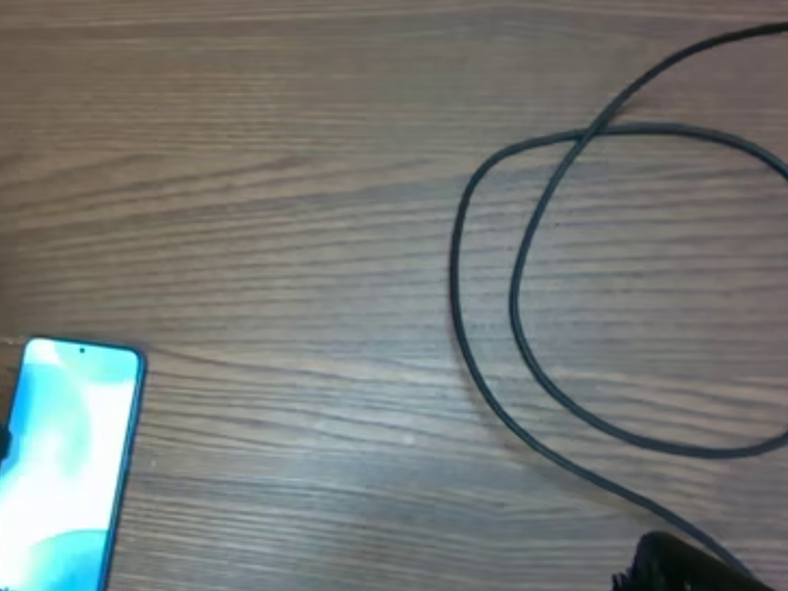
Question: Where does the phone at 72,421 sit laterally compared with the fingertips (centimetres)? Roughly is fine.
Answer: 13 cm left

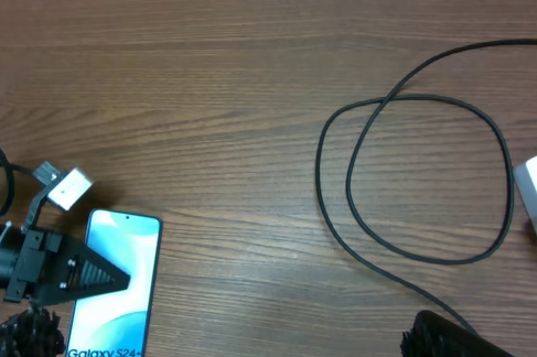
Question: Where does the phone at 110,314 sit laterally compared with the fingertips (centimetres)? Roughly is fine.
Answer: 13 cm left

